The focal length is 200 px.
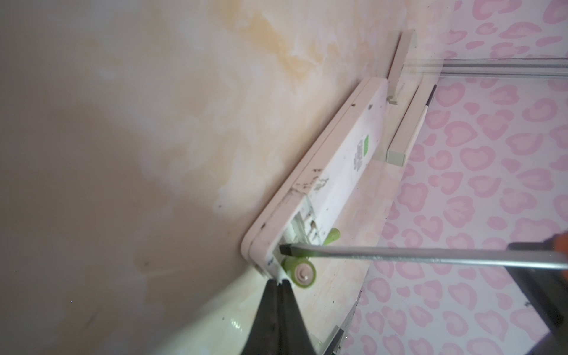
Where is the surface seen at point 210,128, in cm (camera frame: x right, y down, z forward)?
(-2.1, -1.4, 6.3)

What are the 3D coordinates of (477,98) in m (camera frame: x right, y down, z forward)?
(0.582, -0.214, 0.575)

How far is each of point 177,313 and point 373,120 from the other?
146 mm

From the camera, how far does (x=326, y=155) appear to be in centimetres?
10.5

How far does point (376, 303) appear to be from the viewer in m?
0.673

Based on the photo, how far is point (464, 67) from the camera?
57.2 cm

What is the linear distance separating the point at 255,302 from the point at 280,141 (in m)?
0.090

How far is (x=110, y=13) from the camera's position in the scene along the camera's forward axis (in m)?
0.039

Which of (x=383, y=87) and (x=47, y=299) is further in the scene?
(x=383, y=87)

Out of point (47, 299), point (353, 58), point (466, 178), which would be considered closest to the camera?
point (47, 299)

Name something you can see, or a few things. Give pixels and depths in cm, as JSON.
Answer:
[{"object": "white remote control", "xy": [337, 172], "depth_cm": 11.3}, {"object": "lime-green battery", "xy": [303, 274], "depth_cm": 9.8}]

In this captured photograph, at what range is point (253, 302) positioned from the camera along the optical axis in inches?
4.59

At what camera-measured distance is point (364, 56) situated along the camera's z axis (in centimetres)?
13.7

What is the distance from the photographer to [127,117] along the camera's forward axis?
0.046 m

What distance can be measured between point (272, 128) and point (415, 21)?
0.785ft

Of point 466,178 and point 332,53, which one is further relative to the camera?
point 466,178

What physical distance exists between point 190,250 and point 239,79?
57 mm

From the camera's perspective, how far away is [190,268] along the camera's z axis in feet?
0.238
